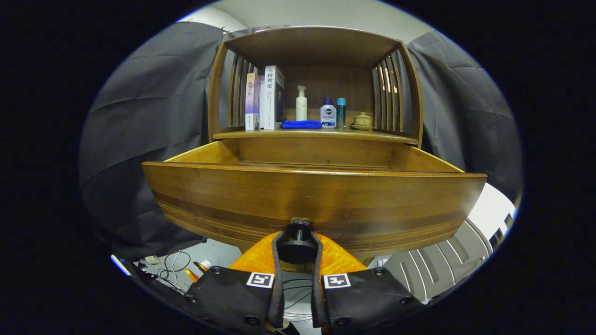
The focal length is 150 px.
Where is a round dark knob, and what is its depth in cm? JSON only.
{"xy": [298, 244], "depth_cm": 11.7}
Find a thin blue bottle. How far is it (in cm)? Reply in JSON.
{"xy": [341, 111], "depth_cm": 50.6}
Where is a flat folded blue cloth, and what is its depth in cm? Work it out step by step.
Position in the image: (301, 124)
Edges: (281, 124), (322, 124)
Size in pixels = 322 - 281 = 41 px
True size: about 13.4 cm
Distance = focal length * true size / size in pixels = 150 * 13.4 / 41 = 49.0 cm
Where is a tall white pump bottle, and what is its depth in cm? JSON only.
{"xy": [301, 103], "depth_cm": 50.0}
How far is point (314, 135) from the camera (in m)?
0.32
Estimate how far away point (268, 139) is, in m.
0.43
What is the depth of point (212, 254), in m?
0.74
